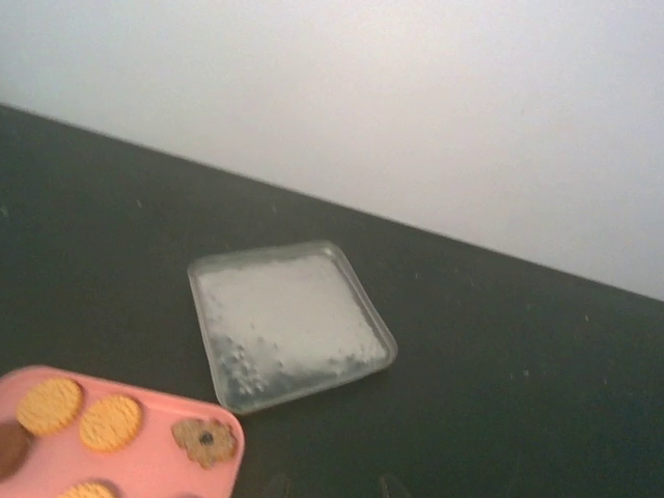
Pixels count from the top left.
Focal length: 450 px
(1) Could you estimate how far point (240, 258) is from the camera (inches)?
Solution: 21in
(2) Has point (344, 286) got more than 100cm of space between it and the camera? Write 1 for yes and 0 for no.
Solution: 0
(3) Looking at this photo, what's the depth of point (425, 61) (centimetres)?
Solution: 50cm
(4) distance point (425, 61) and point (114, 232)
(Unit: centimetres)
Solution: 41cm
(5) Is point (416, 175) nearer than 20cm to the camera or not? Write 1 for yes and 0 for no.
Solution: 0
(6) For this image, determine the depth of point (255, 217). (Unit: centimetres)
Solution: 60cm
